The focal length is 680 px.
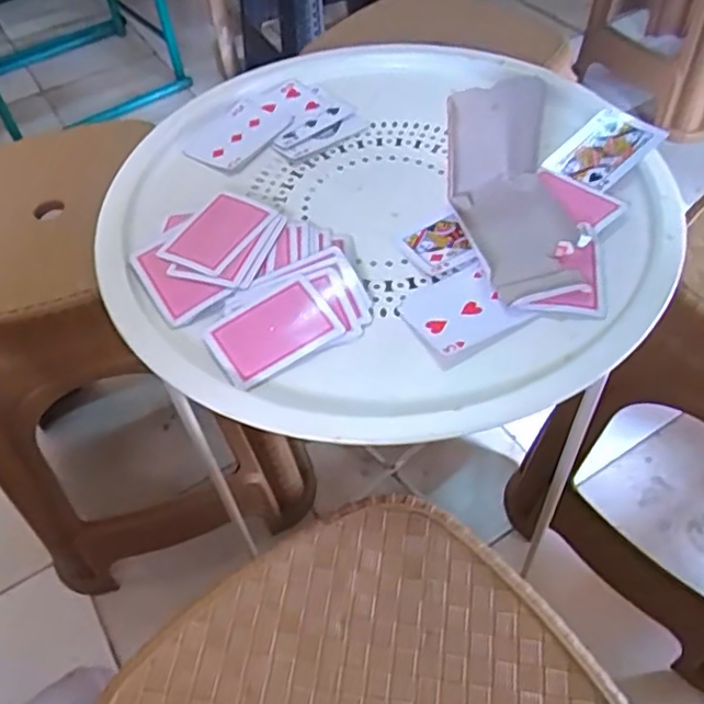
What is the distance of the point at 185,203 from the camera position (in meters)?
0.57

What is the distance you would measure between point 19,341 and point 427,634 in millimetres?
413

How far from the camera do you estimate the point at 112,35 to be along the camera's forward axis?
180.3cm

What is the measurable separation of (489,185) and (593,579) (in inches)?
18.91

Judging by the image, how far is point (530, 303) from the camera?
480 mm

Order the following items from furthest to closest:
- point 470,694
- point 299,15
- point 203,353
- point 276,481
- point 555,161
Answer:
point 299,15 → point 276,481 → point 555,161 → point 203,353 → point 470,694

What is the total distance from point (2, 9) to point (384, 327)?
205.3cm

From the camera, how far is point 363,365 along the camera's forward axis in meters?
0.46

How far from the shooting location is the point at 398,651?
0.40 meters

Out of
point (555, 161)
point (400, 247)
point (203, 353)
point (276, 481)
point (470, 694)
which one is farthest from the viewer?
point (276, 481)

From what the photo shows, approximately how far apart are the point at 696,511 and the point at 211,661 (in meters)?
0.74

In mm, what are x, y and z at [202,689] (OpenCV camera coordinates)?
(-85, 192, 388)

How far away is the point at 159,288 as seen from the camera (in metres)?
0.51

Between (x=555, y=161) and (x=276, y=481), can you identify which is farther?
(x=276, y=481)

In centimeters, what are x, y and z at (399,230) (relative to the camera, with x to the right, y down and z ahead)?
(3.8, -9.7, 54.5)

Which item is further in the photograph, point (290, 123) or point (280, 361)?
point (290, 123)

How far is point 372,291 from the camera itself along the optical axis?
50.4cm

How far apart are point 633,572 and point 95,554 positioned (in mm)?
612

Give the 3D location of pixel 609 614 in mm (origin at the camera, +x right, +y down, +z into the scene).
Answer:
(295, 301, 782)

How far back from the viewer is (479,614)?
0.40m

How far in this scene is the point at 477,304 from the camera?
0.49m

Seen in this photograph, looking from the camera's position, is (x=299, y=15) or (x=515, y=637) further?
(x=299, y=15)

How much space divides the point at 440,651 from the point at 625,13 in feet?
6.02
